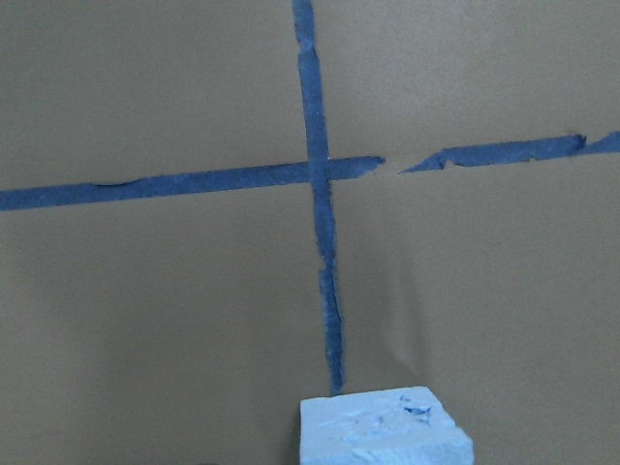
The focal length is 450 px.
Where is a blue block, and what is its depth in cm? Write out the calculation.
Pixel: (394, 426)
Opposite edges: (301, 425), (455, 425)
Apparent size = 455 - 301 = 154 px
Actual size ≈ 6.0 cm
Depth = focal length · actual size / apparent size = 450 · 6.0 / 154 = 17.5 cm
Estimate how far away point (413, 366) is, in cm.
21.3
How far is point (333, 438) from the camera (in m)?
0.17
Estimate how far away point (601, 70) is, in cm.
21.5
